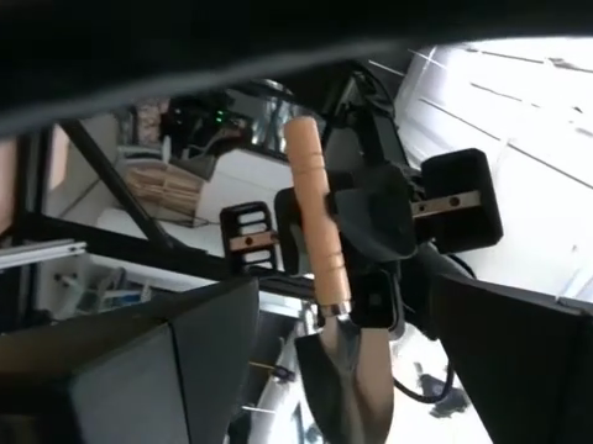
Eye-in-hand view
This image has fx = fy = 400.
- measured depth of the point at x=524, y=62: 306.8 cm
- camera depth of the point at x=218, y=200: 492.5 cm
- depth reading for the point at x=258, y=227: 27.7 cm
